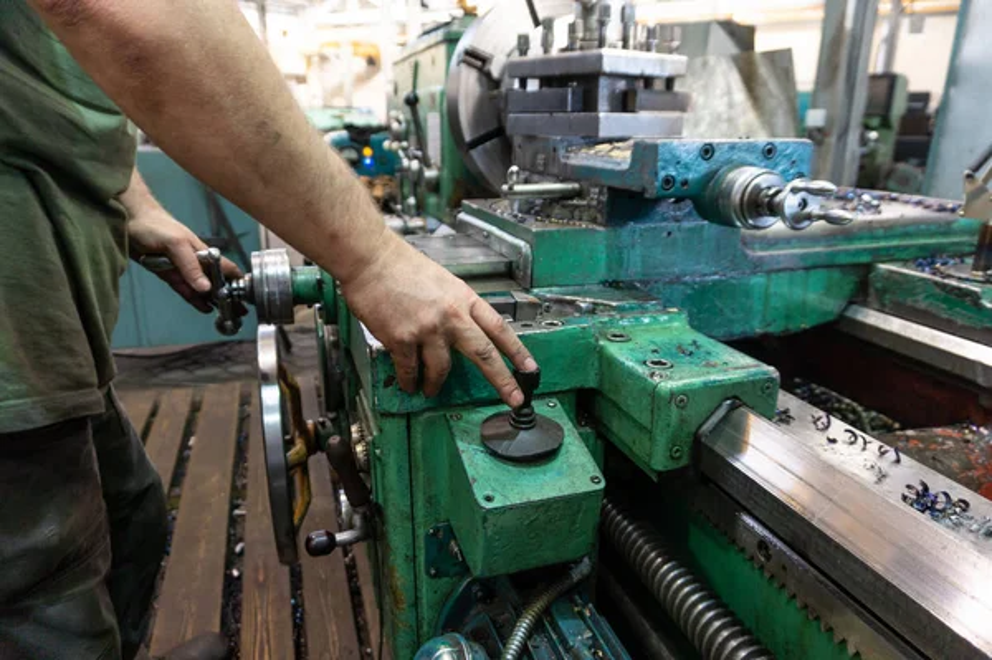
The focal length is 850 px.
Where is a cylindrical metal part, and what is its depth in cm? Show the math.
Position in the image: (541, 191)
Edge pixels: (503, 192), (581, 189)
Apparent size = √((581 − 503)² + (192 − 189)²) = 78 px
Actual size ≈ 10.5 cm
Distance from the camera = focal length × actual size ÷ apparent size = 850 × 10.5 ÷ 78 = 114.4 cm
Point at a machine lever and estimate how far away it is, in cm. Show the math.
Position in the image: (217, 286)
Edge pixels: (144, 255), (240, 316)
Apparent size = √((240 − 144)² + (316 − 255)²) = 114 px
Actual size ≈ 14.7 cm
Distance from the camera = focal length × actual size ÷ apparent size = 850 × 14.7 ÷ 114 = 109.6 cm
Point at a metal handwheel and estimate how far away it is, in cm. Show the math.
Position in the image: (283, 444)
Edge pixels: (271, 326), (295, 561)
Apparent size = √((295 − 271)² + (561 − 326)²) = 236 px
Actual size ≈ 25.9 cm
Distance from the camera = focal length × actual size ÷ apparent size = 850 × 25.9 ÷ 236 = 93.3 cm
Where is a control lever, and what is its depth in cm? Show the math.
Position in the image: (348, 503)
Edge pixels: (333, 551), (349, 427)
Apparent size = √((349 − 333)² + (551 − 427)²) = 125 px
Actual size ≈ 14.8 cm
Distance from the camera = focal length × actual size ÷ apparent size = 850 × 14.8 ÷ 125 = 100.6 cm
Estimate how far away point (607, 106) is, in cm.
124.7
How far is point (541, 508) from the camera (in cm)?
82.5
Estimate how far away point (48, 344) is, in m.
0.86
